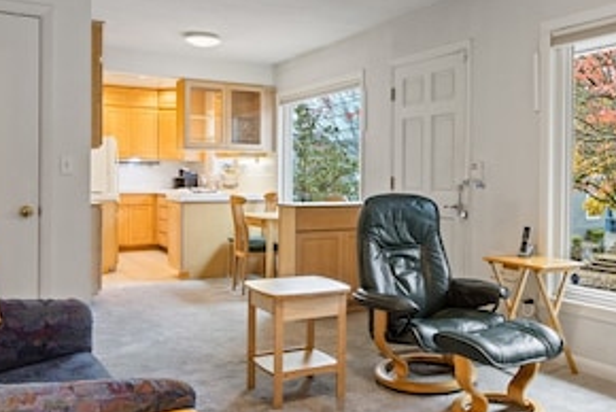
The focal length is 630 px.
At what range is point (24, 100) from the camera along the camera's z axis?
159 inches

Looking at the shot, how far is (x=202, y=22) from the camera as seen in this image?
563 cm

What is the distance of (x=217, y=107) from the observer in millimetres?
7374

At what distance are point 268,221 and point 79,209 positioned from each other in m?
2.05

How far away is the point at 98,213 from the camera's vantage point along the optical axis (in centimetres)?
589

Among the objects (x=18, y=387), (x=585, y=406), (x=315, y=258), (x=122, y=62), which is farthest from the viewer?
(x=122, y=62)

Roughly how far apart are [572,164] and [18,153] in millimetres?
3397

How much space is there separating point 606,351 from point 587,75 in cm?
168

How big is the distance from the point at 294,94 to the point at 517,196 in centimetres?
363

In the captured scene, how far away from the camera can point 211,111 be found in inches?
290

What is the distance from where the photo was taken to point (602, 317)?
3475 mm

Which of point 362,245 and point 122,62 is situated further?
point 122,62

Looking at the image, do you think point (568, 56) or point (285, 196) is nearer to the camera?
point (568, 56)

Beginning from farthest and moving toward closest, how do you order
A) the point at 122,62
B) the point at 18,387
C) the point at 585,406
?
the point at 122,62
the point at 585,406
the point at 18,387

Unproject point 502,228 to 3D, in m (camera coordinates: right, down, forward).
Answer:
(1.34, 0.15, 4.18)

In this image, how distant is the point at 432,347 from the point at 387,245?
81 cm

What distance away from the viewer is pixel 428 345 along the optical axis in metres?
2.92

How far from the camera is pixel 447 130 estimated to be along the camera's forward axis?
184 inches

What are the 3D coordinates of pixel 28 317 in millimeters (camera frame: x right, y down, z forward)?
(-1017, 409, 2484)

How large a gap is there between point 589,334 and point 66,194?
10.8 feet

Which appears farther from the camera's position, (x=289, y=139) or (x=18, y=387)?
(x=289, y=139)

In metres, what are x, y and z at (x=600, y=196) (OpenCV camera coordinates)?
(1.81, -0.06, 3.70)

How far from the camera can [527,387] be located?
10.2 ft
